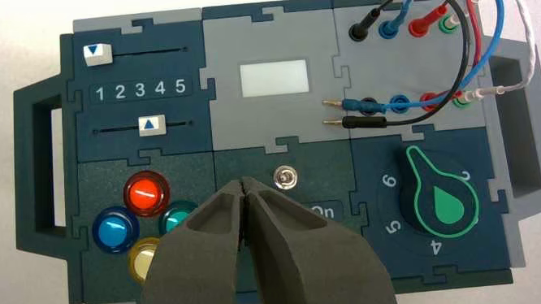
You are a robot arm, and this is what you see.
What size is the pale rectangular panel along its longest edge in inches?
Answer:
Estimated 2.0 in.
Say how far the green-marked knob at (441, 193) is from the top slider at (98, 56). Answer in inches.
Answer:
roughly 10.2 in
narrower than 2 in, the pale rectangular panel?
Answer:
Yes
